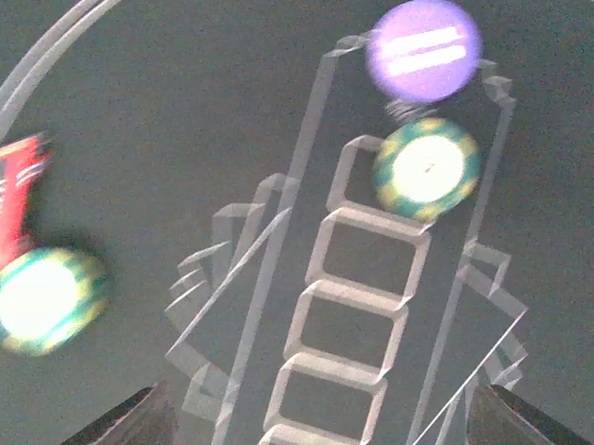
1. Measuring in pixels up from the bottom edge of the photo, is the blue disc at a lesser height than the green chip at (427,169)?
no
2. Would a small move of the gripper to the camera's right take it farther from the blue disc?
no
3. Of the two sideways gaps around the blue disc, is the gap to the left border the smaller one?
no
